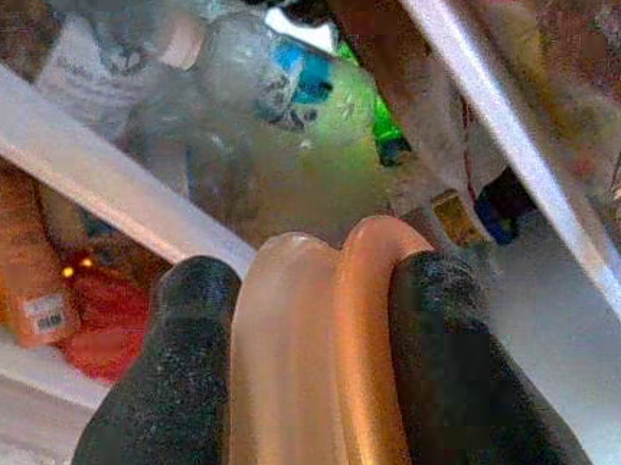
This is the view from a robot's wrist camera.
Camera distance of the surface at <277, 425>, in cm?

About 7.4 centimeters

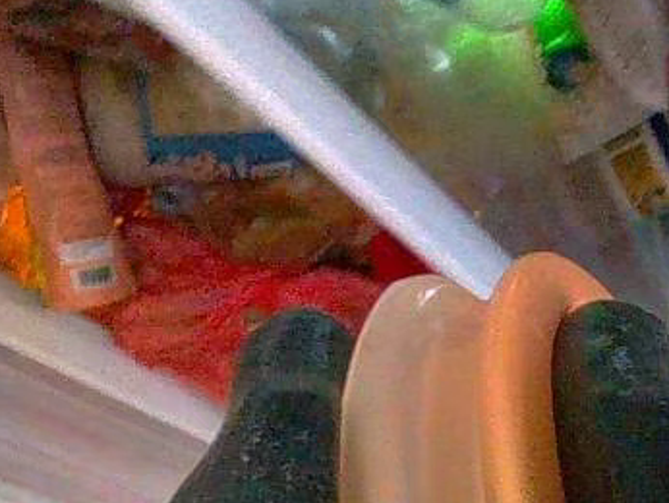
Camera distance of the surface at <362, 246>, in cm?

About 47.7 centimeters

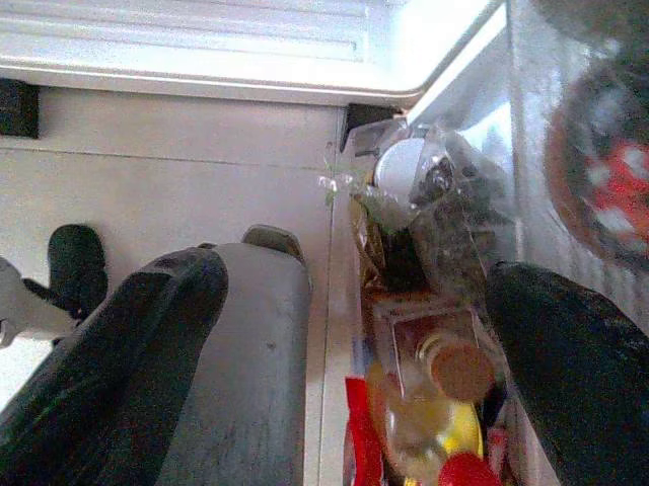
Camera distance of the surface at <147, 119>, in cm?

About 59.8 centimeters

